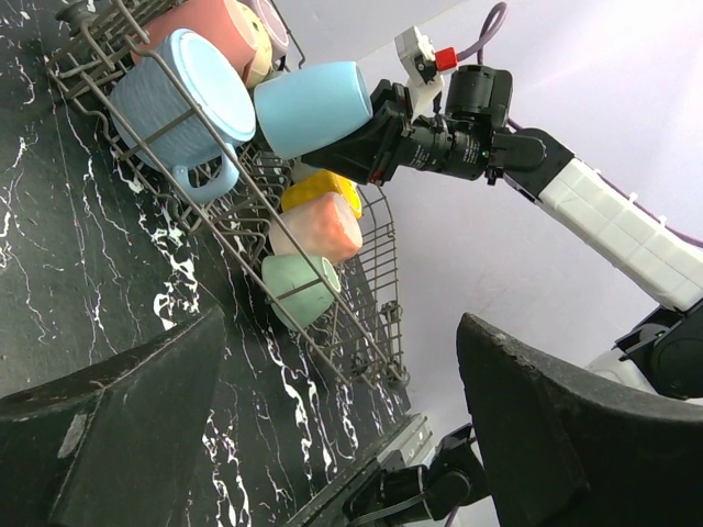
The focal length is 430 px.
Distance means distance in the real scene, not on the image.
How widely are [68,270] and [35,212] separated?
42mm

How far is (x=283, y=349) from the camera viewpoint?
18.97 inches

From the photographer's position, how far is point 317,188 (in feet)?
1.870

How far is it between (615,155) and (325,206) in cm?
54.1

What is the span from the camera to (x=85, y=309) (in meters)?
0.283

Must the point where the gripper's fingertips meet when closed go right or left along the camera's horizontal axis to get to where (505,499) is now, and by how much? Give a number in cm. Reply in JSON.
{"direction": "right", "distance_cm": 4.1}

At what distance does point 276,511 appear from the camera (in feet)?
1.219

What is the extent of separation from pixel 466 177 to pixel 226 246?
0.943 feet

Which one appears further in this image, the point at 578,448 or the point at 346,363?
the point at 346,363

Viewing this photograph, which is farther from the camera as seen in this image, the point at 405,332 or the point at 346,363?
the point at 405,332

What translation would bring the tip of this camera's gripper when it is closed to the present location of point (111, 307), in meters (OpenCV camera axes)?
(-0.161, 0.010, 0.151)

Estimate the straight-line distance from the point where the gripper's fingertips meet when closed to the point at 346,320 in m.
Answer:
0.521

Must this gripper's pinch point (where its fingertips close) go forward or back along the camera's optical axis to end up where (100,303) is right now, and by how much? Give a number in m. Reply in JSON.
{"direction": "forward", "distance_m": 0.145}

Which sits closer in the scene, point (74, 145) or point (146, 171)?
point (74, 145)

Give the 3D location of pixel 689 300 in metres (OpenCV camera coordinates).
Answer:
(0.326, 0.032, 0.401)

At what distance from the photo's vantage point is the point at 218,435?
0.345 metres

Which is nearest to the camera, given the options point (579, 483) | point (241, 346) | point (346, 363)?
point (579, 483)

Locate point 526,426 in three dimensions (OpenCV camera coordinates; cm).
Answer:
(3.9, 3.4, 9.1)

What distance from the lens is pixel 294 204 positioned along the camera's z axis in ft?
1.893

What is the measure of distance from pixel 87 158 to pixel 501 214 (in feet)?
2.197

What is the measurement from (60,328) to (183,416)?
0.199 meters

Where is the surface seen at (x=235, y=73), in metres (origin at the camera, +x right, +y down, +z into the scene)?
(-0.101, -0.181, 0.400)

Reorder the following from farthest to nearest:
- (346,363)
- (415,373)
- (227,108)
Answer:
1. (415,373)
2. (346,363)
3. (227,108)

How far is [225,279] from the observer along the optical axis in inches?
17.08

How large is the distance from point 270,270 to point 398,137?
191mm

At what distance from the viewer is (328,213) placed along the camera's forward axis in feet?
1.617

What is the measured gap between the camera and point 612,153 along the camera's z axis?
0.719 meters
